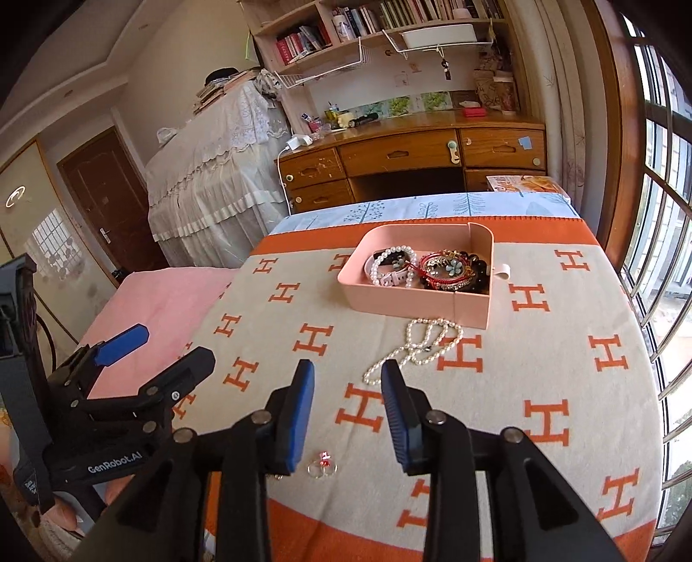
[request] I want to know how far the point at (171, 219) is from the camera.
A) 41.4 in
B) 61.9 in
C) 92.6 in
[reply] B)
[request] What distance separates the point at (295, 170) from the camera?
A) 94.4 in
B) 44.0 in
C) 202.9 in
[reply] B)
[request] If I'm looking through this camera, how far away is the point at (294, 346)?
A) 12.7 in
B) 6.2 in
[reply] A)
